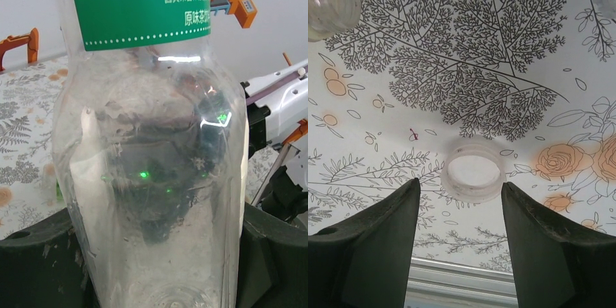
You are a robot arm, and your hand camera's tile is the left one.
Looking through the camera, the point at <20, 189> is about 50.2 centimeters away.
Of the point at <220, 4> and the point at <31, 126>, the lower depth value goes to the point at <31, 126>.
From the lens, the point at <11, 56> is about 74.4 centimeters away.
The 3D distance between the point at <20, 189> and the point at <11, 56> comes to 44.2 centimeters.
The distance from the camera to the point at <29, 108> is 64.7 centimeters.
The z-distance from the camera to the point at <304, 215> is 63.6 centimeters.
